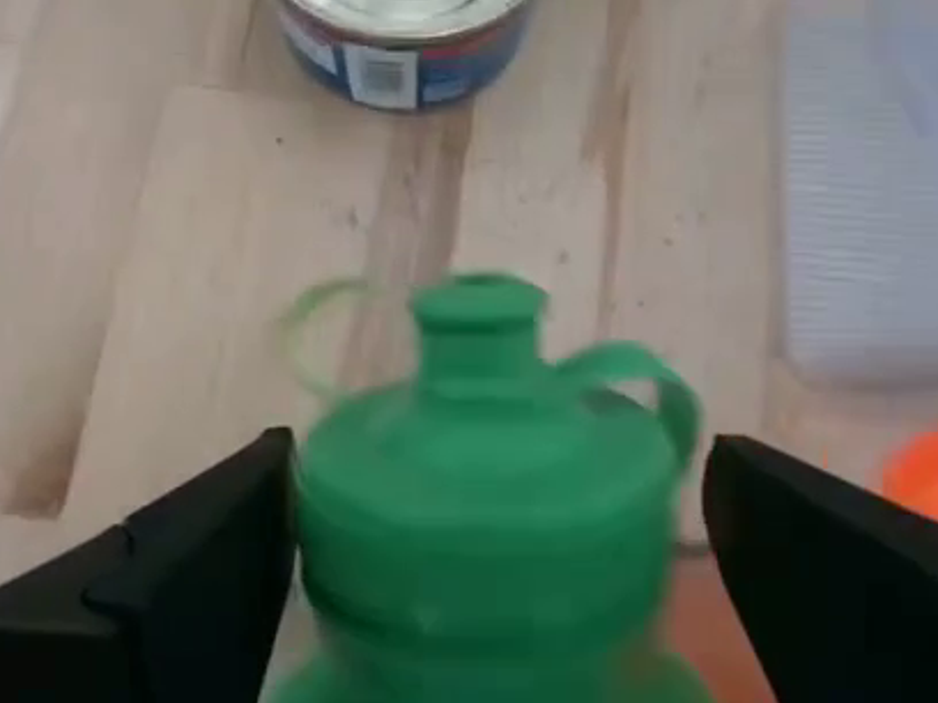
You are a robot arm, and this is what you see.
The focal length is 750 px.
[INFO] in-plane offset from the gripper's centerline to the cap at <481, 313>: Left 0.4 cm / up 2.7 cm
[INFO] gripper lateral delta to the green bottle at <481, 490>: Left 0.4 cm
